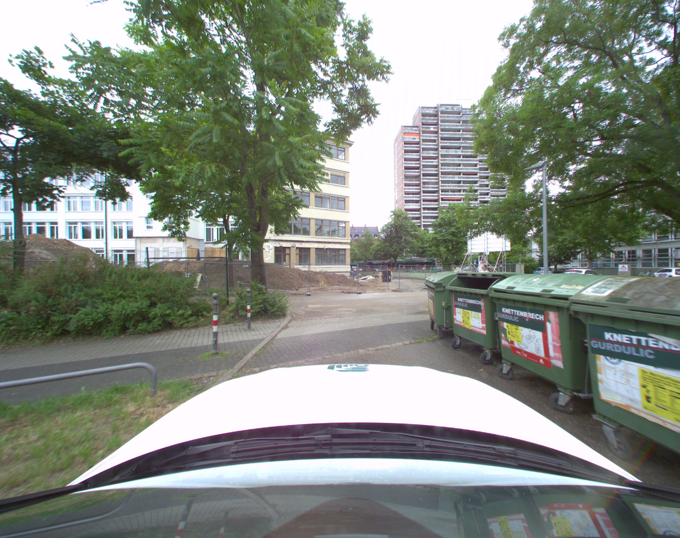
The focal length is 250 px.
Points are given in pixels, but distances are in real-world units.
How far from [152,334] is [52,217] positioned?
51.3 metres

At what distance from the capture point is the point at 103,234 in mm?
38150

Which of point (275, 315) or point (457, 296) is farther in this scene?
point (275, 315)

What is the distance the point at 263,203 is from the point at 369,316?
4817mm

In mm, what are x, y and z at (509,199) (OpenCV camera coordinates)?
(7252, -2962, 11221)

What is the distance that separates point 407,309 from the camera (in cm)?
1020

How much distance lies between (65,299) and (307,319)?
5634 millimetres

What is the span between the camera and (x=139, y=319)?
6.23 metres

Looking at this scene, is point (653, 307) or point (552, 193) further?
point (552, 193)

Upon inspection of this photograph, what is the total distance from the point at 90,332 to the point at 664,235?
27.0 metres

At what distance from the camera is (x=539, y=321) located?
2.92 m

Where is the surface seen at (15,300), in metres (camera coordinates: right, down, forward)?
(-7.28, 0.72, 5.63)

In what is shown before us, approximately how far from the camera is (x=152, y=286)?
21.6 feet

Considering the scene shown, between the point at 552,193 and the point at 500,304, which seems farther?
the point at 552,193

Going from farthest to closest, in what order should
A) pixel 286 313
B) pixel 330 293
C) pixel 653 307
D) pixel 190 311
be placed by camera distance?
pixel 330 293, pixel 286 313, pixel 190 311, pixel 653 307

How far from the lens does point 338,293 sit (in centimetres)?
1767

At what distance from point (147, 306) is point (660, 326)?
26.9 ft

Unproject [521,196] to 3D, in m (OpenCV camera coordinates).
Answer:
(7.57, -2.99, 10.92)

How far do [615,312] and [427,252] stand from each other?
6194cm

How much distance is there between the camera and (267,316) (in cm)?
775

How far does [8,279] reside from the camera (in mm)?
5601

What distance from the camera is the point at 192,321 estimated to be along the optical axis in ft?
23.0

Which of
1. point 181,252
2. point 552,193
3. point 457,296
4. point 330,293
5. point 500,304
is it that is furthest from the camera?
point 181,252
